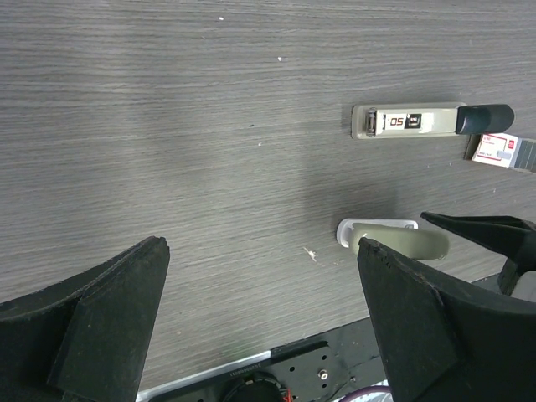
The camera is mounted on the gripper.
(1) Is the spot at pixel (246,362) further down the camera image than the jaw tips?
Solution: yes
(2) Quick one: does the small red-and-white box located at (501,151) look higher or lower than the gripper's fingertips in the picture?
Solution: higher
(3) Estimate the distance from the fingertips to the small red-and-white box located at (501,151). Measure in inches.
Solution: 14.9 inches
